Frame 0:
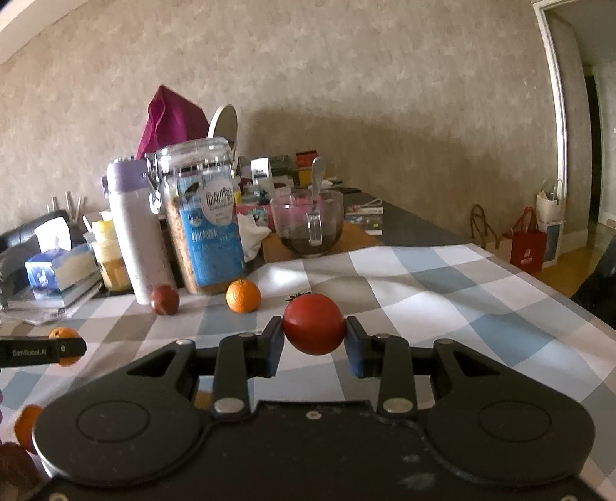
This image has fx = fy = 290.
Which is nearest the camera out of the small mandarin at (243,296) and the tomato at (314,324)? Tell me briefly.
It's the tomato.

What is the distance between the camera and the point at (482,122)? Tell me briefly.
Around 142.7 cm.

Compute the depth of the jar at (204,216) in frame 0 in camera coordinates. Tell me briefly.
Approximately 31.7 cm.

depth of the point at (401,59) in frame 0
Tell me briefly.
The depth is 127.0 cm.

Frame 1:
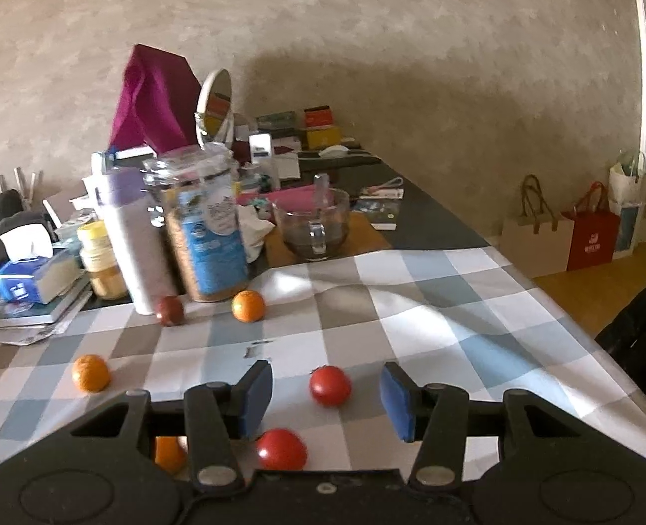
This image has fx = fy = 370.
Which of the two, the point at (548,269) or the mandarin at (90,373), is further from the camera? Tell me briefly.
The farther one is the point at (548,269).

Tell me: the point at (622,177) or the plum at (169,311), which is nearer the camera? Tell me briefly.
It's the plum at (169,311).

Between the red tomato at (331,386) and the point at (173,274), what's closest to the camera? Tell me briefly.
The red tomato at (331,386), I think.

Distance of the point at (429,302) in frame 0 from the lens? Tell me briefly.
Close to 27.1 cm.

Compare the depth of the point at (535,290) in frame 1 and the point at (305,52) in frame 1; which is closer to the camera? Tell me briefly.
The point at (535,290) in frame 1 is closer.

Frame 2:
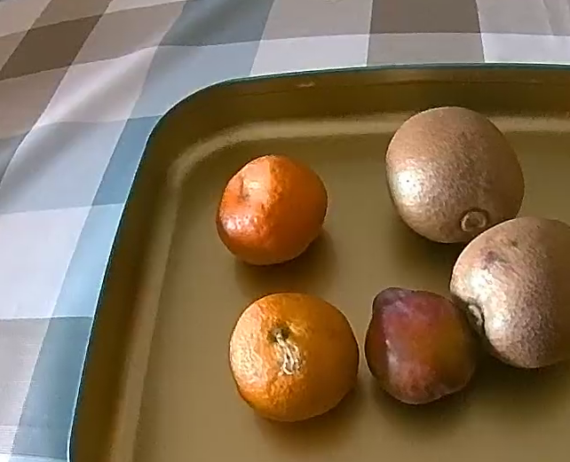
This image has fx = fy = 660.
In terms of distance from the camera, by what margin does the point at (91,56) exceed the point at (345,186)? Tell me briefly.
Looks like 12.6 cm.

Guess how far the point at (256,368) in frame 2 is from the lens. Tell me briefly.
It's 20.8 cm away.

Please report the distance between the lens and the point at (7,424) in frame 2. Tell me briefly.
Roughly 24.6 cm from the viewpoint.

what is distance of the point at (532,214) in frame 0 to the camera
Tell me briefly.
It's 160.3 cm away.

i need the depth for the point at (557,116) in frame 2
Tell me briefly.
About 29.3 cm from the camera.

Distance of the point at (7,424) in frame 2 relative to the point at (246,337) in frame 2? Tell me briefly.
Close to 11.5 cm.

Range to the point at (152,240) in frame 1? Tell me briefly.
Depth: 43.3 cm.

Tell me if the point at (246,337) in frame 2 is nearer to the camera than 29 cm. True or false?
true

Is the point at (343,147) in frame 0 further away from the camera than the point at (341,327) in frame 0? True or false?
true

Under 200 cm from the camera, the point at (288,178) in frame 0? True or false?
true

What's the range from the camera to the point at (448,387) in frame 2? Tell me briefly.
Depth: 20.3 cm.

